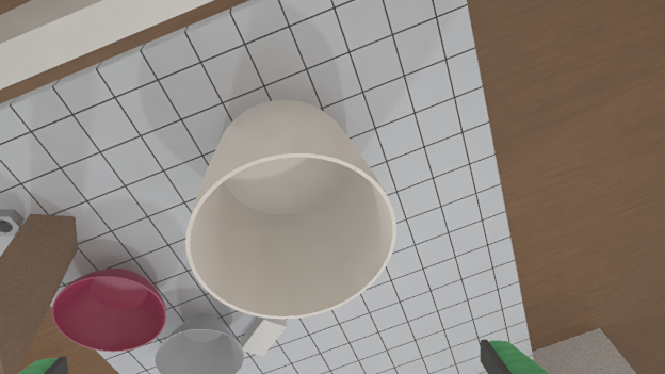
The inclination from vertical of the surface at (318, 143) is 4 degrees.
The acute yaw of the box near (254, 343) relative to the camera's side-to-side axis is 56 degrees.
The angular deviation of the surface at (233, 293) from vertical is 3 degrees.
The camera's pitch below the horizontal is 56 degrees.
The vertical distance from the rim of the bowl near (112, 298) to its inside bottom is 0.052 meters.
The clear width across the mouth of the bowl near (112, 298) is 0.150 meters.
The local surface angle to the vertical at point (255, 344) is 90 degrees.
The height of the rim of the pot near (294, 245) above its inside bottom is 0.174 meters.
